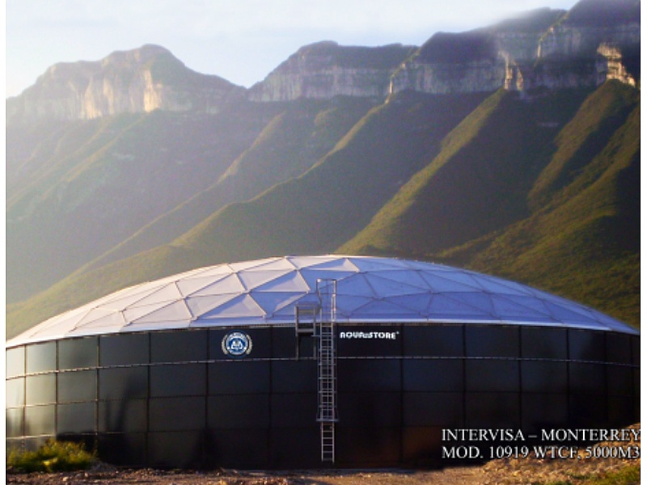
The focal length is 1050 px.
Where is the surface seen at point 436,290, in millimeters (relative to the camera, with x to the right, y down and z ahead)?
(4178, 1782, 38719)

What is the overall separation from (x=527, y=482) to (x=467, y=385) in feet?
19.6

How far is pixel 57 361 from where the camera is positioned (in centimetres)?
3800

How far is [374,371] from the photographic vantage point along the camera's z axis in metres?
35.6

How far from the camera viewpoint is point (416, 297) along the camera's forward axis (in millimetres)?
37812

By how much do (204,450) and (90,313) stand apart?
799 centimetres

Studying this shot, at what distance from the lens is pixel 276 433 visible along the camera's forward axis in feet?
115

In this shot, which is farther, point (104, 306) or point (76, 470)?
point (104, 306)

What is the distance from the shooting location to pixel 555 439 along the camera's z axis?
36344 millimetres

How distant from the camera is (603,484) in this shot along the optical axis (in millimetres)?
29141

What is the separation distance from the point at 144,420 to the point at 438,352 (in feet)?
34.3

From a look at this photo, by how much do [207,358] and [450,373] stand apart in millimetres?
8340

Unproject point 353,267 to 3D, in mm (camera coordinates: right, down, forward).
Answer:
(1188, 998, 40969)

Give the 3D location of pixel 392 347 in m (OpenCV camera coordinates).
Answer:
(2.36, 3.57, 35.69)

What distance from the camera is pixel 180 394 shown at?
3597cm

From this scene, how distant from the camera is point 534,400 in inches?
1436

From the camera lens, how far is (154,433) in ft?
119

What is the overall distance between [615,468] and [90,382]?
59.2 feet

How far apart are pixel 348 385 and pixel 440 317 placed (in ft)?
13.1
